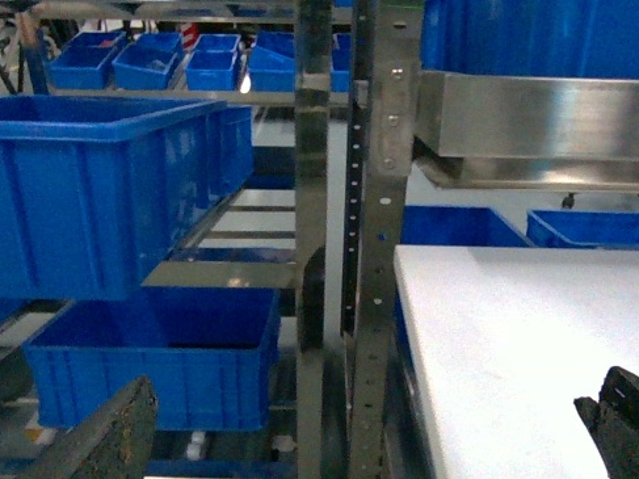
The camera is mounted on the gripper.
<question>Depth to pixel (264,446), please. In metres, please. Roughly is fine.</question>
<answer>Maybe 1.23 metres.</answer>
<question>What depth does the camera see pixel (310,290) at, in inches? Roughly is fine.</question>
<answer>Roughly 27 inches.</answer>
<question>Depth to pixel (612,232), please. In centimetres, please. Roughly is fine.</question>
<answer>Depth: 151 centimetres.</answer>
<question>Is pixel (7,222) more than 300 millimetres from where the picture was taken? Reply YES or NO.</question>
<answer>YES</answer>
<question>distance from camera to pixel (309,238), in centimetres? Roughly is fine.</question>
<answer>Roughly 66 centimetres from the viewpoint.</answer>
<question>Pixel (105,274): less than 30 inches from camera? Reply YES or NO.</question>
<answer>YES</answer>
